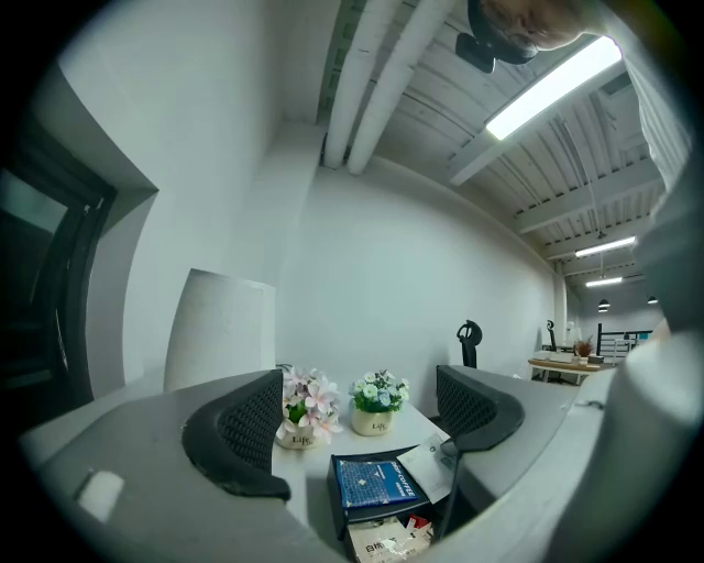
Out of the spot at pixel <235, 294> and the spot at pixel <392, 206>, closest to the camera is the spot at pixel <235, 294>.
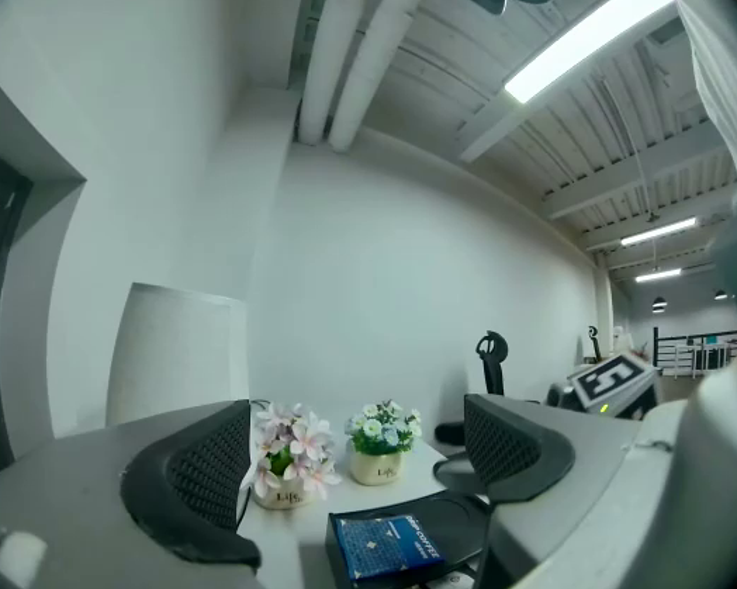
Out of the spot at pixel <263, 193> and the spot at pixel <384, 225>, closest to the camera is the spot at pixel <263, 193>.
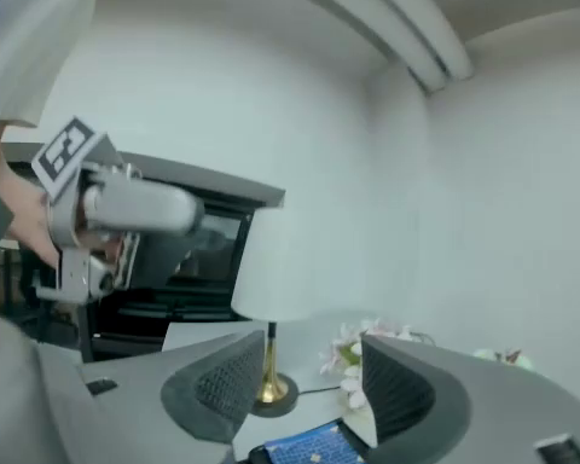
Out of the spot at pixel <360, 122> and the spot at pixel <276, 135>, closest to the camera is the spot at pixel <276, 135>.
